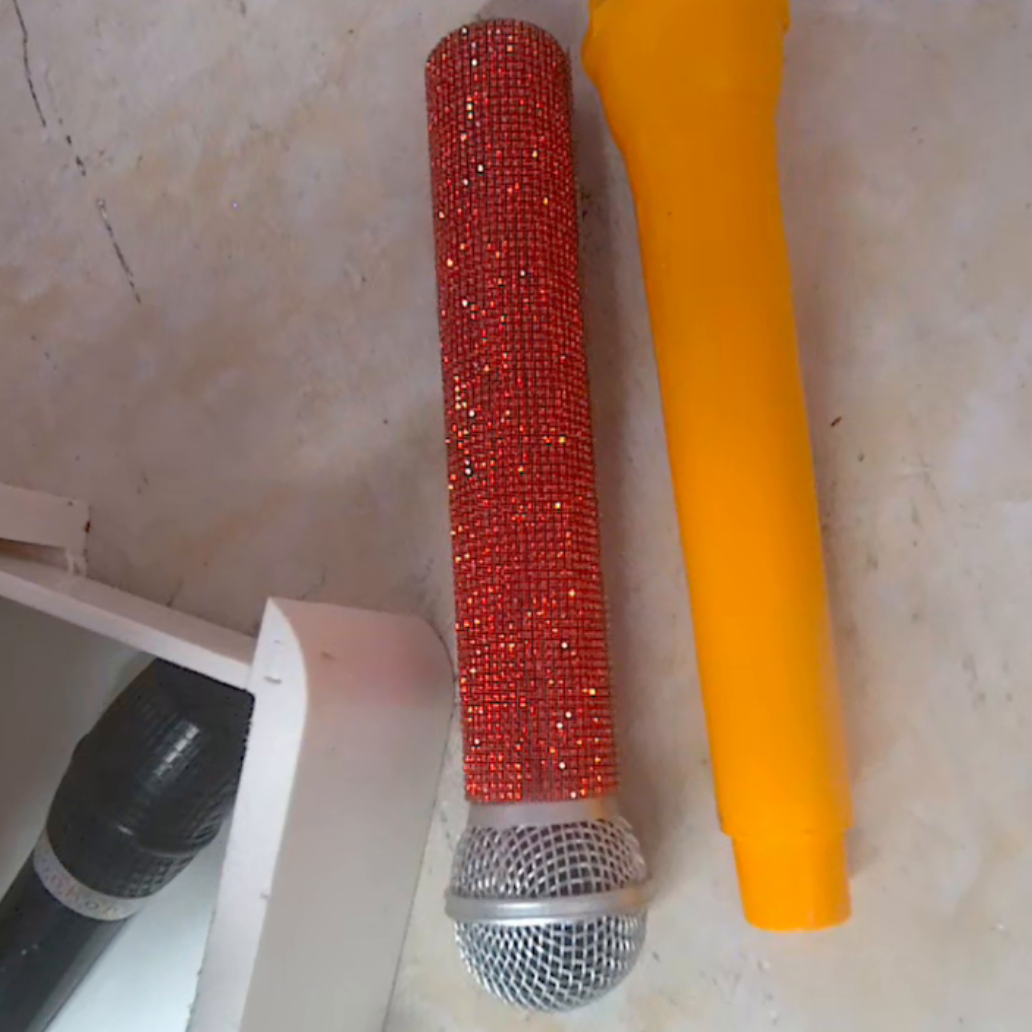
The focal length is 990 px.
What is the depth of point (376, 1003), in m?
0.291
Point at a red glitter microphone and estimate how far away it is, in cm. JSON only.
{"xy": [548, 887], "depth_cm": 22.9}
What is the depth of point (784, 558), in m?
0.229
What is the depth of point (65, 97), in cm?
36.4
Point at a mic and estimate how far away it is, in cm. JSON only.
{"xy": [147, 789], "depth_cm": 27.4}
